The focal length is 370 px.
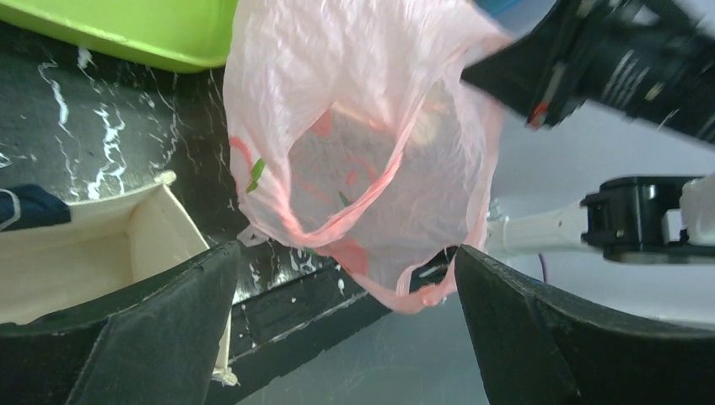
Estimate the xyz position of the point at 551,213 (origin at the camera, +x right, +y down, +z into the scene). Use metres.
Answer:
(0.269, 0.009, 0.488)

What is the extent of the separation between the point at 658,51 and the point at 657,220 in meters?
0.250

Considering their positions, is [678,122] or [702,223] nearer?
[678,122]

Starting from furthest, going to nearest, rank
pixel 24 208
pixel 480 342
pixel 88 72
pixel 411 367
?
pixel 411 367, pixel 88 72, pixel 24 208, pixel 480 342

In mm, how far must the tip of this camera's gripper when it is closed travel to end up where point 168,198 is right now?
139

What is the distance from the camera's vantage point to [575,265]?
81.5cm

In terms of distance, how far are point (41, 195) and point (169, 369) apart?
0.499 ft

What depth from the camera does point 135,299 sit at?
0.085 m

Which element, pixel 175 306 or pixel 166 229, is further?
pixel 166 229

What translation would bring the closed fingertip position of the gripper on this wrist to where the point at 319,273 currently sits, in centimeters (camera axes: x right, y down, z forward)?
(-4.8, 9.0, 43.3)

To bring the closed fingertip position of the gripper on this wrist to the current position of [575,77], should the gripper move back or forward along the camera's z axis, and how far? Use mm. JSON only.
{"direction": "forward", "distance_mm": 91}

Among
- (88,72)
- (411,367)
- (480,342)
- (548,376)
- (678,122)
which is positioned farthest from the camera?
(411,367)

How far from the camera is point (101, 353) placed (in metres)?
0.067

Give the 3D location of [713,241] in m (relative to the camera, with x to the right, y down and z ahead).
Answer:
(0.357, 0.035, 0.355)

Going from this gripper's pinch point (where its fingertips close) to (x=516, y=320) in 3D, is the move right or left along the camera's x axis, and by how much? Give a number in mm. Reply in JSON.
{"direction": "right", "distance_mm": 45}

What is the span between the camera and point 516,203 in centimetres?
88.7

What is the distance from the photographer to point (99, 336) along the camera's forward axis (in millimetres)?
67

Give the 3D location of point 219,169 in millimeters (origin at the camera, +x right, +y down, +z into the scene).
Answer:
(-183, -51, 508)

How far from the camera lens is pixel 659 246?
38.3 centimetres

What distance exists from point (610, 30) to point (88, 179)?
50.5 cm

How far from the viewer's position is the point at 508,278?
102mm

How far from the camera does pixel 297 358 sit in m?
0.537

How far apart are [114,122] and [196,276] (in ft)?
1.388

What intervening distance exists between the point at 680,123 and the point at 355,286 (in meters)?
0.486

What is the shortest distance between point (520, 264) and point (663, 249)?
549mm

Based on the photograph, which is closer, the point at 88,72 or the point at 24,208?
the point at 24,208

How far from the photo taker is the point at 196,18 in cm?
51.2
